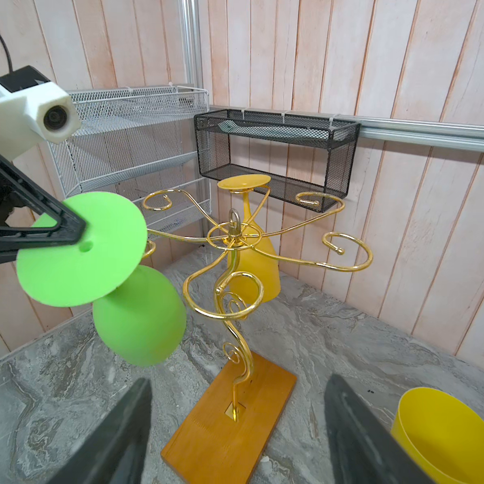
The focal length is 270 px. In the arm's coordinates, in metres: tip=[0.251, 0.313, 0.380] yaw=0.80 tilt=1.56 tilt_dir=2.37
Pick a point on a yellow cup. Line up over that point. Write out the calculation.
Yellow cup: pixel (443, 434)
Where the gripper would land: below the picture
Offset right in the picture ≈ 0.220 m
Offset up in the picture ≈ 0.117 m
Picture right, in the arm's axes = (cos(yaw), sin(yaw)) = (cos(0.80), sin(0.80)) = (0.697, 0.717)
Picture up, in the arm's axes = (-sin(yaw), cos(yaw)) = (-0.717, 0.697)
Move = offset right * picture right + offset up * picture up = 0.220 * (0.697, 0.717) + 0.117 * (-0.717, 0.697) = (0.069, 0.239) m
Goal = tip + move = (0.251, 0.313) + (0.069, 0.239) = (0.320, 0.552) m
Distance to move = sqrt(0.069^2 + 0.239^2) = 0.249 m
Lined up to begin with (within 0.02 m)? 0.249 >= 0.02, so no
